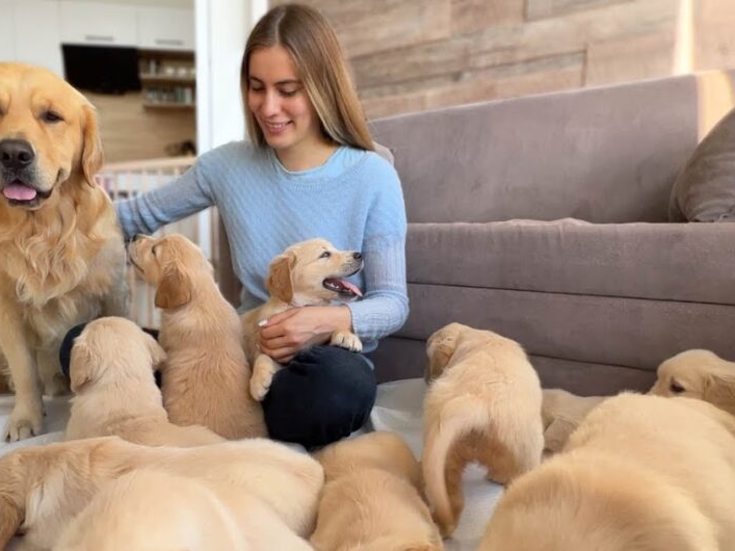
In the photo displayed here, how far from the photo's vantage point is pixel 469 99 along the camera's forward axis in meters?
3.29

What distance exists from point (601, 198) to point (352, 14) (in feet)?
7.40

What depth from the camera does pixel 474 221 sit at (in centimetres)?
244

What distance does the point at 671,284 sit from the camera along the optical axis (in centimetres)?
146

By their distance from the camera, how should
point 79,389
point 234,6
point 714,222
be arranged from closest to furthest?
point 79,389 < point 714,222 < point 234,6

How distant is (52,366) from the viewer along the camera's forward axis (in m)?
1.76

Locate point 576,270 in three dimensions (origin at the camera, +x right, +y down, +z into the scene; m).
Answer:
(0.55, -0.01, 1.57)

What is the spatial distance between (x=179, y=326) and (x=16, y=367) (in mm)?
537

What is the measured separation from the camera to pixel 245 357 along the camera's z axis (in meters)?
1.48

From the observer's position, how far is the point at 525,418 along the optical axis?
110 cm

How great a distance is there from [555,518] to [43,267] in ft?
4.54

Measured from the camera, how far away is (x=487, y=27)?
3179mm

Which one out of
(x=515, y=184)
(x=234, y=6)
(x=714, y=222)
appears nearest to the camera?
(x=714, y=222)

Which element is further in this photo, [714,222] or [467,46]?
[467,46]

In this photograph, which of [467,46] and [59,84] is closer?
[59,84]

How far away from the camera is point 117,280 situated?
165 cm

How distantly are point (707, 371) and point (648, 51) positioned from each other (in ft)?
6.48

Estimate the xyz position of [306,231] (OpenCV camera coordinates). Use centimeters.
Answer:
(-17, -12, 163)

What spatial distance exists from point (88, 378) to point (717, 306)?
144cm

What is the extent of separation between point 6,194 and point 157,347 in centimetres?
56

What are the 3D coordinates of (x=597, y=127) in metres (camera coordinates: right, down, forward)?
(0.88, -0.57, 2.30)

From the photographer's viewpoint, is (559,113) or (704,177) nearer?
(704,177)

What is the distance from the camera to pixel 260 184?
5.47ft
